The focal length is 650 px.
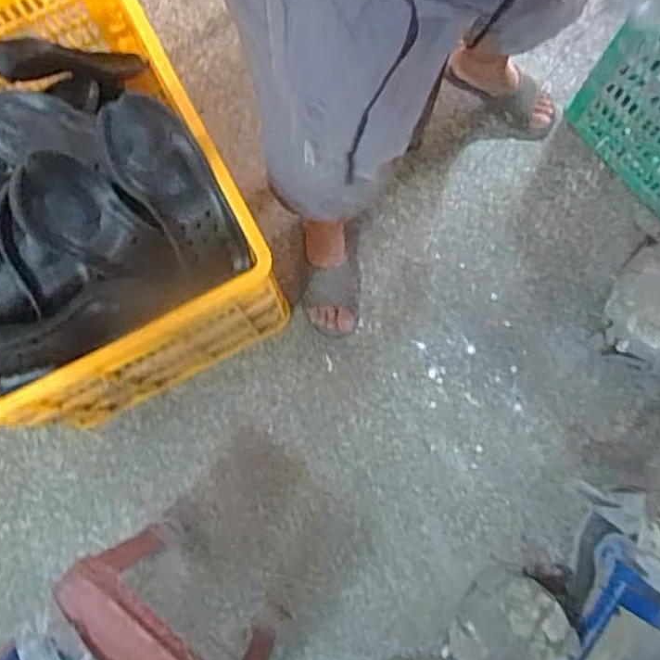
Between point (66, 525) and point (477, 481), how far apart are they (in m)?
0.78

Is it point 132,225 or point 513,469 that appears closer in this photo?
point 132,225

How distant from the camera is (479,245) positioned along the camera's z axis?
1291mm

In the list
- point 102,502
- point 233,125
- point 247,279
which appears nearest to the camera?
point 247,279

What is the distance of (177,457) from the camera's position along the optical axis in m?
1.24

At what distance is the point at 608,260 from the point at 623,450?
36.8 centimetres

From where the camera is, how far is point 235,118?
4.400 feet

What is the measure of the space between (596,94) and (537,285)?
0.38 meters

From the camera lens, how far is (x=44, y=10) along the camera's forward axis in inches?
43.79

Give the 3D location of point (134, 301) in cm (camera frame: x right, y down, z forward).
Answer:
(-26.4, -3.9, 86.5)

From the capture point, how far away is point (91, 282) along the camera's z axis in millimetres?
866

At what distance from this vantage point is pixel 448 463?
1.24m

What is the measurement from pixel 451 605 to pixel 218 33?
124.2 centimetres

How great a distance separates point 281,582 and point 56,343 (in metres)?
0.64

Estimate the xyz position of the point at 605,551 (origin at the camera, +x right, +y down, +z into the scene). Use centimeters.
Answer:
(50.9, 40.7, 122.3)

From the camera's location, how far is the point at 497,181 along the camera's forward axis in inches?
51.56

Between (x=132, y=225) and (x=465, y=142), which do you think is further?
(x=465, y=142)

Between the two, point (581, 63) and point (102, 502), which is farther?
point (581, 63)

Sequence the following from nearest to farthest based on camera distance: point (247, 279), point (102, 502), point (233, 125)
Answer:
point (247, 279), point (102, 502), point (233, 125)

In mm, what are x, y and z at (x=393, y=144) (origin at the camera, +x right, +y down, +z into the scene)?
(69, -202, 694)

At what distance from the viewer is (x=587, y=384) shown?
49.45 inches

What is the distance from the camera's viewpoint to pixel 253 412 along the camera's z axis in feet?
4.10

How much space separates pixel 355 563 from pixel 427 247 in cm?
62.1
